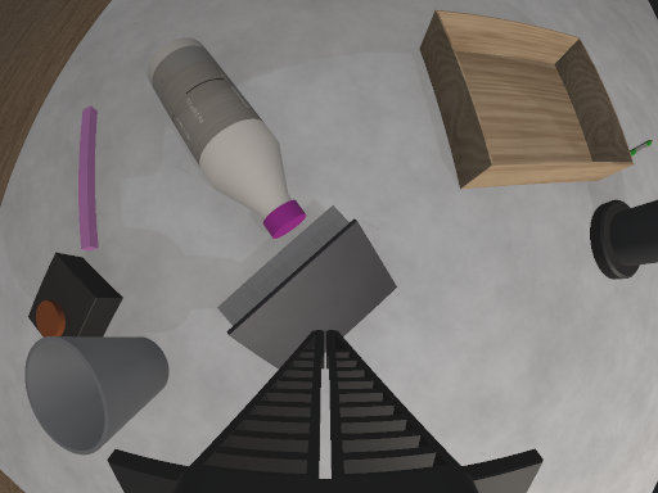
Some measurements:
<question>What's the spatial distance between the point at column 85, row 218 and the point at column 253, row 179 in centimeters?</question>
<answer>~18.4 cm</answer>
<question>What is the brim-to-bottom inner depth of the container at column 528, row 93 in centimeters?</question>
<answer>~5.9 cm</answer>
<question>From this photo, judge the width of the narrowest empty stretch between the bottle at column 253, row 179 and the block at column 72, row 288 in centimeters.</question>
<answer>~13.2 cm</answer>
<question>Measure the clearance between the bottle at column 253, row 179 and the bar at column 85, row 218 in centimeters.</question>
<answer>~8.8 cm</answer>
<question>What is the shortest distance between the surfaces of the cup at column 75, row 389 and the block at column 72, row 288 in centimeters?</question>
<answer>~1.9 cm</answer>
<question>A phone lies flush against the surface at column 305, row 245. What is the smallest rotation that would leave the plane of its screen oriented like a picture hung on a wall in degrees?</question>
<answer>~90°</answer>
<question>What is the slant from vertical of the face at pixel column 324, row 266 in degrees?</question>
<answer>~47°</answer>
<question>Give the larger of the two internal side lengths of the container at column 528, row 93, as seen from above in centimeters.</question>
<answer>~19.4 cm</answer>
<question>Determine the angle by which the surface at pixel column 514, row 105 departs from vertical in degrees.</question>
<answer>~90°</answer>
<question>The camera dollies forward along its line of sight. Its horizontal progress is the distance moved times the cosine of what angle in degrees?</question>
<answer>~82°</answer>
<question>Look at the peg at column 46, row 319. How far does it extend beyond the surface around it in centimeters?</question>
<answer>~0.9 cm</answer>
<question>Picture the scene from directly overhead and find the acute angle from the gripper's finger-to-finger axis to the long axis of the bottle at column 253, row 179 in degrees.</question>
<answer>~54°</answer>
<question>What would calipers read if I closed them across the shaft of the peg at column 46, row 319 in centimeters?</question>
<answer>~3.3 cm</answer>
